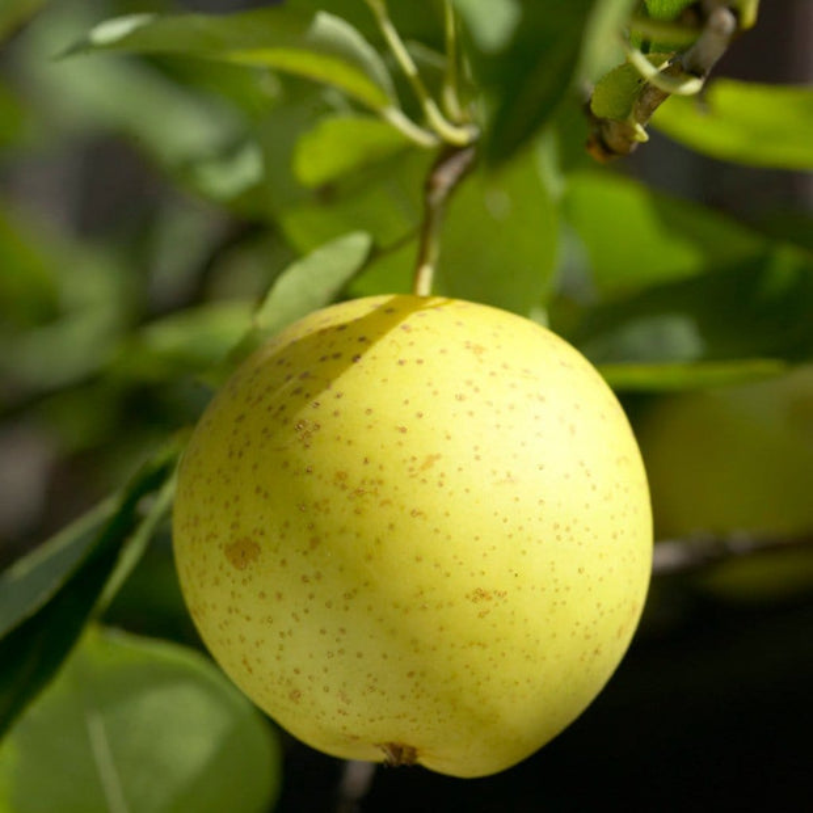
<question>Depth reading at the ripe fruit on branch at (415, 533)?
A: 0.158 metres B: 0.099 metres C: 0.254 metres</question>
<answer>C</answer>
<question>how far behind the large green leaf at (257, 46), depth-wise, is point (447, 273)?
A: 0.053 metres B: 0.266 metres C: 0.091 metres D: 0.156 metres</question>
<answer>A</answer>
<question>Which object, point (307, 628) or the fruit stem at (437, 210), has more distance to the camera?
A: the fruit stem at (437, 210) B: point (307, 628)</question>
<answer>A</answer>
